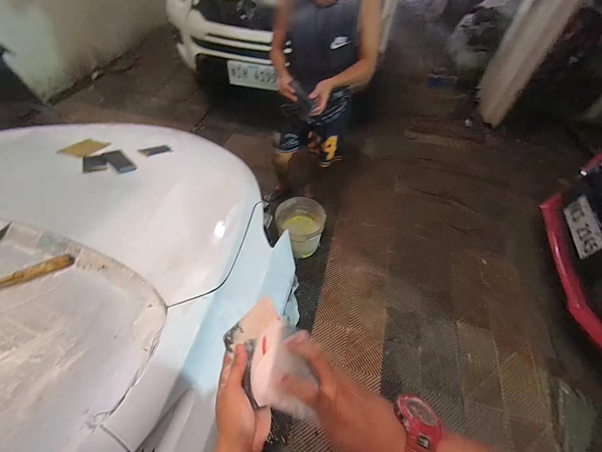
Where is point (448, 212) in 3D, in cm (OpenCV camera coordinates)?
(123.5, -11.1, 222.7)

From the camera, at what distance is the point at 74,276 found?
65.1cm

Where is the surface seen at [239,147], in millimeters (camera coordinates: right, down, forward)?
(-609, -780, 2623)

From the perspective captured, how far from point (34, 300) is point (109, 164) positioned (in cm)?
55.9

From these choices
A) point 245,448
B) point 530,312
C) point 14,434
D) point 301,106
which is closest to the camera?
point 245,448

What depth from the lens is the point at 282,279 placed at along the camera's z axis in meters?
0.93

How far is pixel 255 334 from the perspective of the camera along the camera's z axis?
421 millimetres

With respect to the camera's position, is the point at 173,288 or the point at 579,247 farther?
the point at 579,247

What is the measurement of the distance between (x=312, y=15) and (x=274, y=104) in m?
1.04

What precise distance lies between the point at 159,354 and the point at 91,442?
0.488 ft

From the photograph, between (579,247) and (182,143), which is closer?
(182,143)

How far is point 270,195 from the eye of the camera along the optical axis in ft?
6.80

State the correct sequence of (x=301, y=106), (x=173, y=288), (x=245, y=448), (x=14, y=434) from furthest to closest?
1. (x=301, y=106)
2. (x=173, y=288)
3. (x=14, y=434)
4. (x=245, y=448)

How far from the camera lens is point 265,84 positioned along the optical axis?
6.752 ft

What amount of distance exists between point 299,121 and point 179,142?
0.64m

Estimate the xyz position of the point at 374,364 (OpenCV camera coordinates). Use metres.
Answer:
(0.403, 0.759, 1.449)

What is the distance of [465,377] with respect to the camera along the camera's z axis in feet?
4.68

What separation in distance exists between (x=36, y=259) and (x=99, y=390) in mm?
451

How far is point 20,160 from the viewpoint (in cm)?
105.0

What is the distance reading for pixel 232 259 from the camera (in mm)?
762

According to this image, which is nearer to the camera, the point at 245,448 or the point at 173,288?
the point at 245,448

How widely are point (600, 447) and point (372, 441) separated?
1807 millimetres

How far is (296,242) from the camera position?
177.2 centimetres
